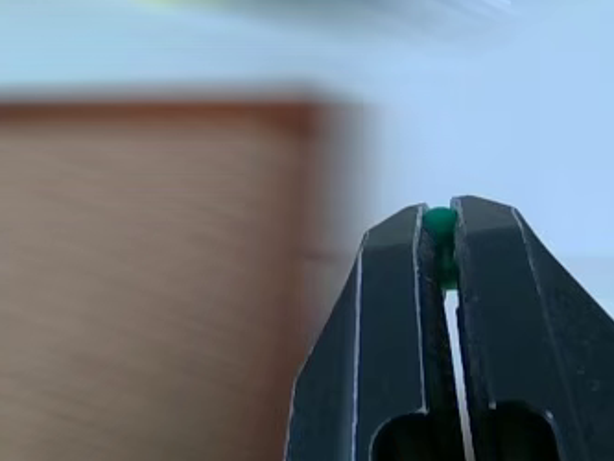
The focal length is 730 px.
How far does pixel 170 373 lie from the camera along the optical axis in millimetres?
201

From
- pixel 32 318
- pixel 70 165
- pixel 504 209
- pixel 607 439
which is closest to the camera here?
pixel 607 439

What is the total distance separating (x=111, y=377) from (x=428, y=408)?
0.152 m

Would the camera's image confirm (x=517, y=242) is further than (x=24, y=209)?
No

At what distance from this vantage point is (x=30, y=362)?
0.204 metres

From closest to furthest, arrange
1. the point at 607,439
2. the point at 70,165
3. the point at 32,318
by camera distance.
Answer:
the point at 607,439 → the point at 32,318 → the point at 70,165

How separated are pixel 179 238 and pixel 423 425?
17.8 cm

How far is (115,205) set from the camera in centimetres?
24.4

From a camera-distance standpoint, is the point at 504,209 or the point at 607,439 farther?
the point at 504,209

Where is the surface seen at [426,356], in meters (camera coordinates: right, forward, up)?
(0.011, 0.069, -0.012)

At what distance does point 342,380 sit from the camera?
0.229ft

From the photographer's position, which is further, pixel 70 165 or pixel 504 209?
pixel 70 165

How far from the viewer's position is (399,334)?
0.071 m

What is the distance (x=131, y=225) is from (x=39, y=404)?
0.065 meters

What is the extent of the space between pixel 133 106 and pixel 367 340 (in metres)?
0.227

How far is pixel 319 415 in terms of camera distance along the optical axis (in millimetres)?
68

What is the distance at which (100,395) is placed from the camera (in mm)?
197

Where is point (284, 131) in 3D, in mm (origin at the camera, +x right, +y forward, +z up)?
(-8, 267, 36)

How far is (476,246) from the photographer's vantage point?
79 millimetres

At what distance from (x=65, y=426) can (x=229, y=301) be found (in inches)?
2.19

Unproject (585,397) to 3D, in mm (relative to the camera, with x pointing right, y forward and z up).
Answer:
(24, 62, -15)

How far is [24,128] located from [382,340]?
234 millimetres

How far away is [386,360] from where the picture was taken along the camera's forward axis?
0.069m
